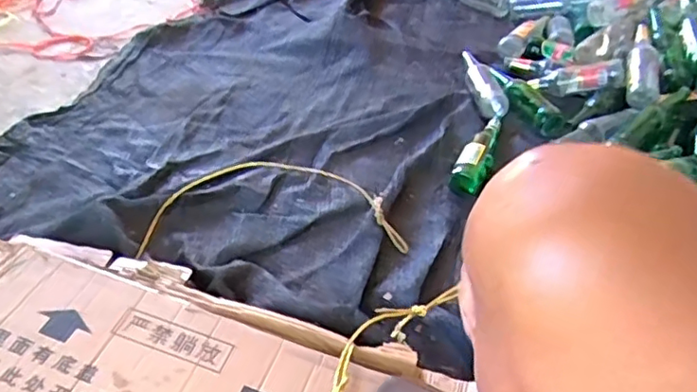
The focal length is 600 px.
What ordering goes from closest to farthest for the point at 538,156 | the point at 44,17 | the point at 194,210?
the point at 538,156, the point at 194,210, the point at 44,17

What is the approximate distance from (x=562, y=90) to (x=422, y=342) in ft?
2.936

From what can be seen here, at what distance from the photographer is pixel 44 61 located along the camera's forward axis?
1.634 meters

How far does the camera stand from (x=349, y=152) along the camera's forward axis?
4.452 feet

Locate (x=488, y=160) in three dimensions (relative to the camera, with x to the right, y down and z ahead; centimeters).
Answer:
(30.1, -7.7, 128.7)

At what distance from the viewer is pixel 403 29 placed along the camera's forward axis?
70.71 inches

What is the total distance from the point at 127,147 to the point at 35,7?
879 millimetres

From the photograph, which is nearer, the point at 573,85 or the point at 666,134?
the point at 666,134

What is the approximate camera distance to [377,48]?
168.7 cm

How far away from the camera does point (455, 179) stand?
1.248 m

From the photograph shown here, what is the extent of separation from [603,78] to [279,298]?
41.02 inches

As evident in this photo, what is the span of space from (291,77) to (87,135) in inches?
21.16

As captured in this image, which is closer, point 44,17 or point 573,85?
point 573,85

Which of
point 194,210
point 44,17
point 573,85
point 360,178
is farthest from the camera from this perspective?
point 44,17

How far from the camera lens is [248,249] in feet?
3.644

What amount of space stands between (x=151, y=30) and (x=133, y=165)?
23.28 inches

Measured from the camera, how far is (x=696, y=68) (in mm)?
1483

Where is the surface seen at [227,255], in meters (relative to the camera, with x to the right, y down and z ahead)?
(-0.221, 0.108, 1.089)

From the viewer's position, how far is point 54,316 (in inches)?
33.76

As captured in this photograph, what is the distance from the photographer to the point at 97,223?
107.0cm

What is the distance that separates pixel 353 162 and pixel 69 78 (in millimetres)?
817

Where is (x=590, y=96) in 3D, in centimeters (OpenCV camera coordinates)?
(61.9, -25.5, 152.9)

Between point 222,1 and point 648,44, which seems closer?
point 648,44
